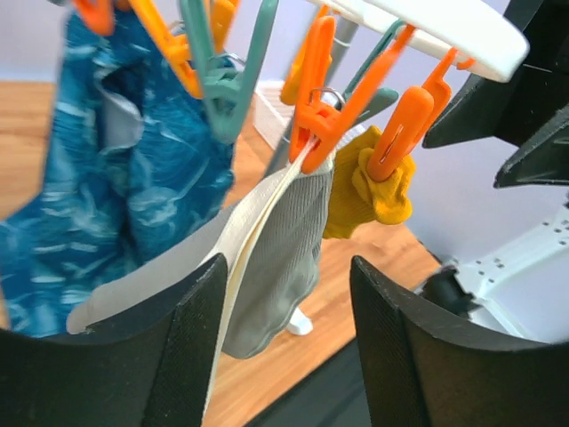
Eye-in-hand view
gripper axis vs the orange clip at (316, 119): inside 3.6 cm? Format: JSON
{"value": false}
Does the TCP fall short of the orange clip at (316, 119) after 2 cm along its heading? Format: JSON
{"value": true}
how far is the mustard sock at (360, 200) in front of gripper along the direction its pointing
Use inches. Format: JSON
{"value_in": 2.6}
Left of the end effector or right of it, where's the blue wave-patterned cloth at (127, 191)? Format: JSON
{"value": "left"}
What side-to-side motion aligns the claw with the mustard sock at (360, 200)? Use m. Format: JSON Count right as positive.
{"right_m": 0.044}
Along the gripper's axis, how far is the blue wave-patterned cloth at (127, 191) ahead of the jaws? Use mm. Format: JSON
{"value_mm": 172}
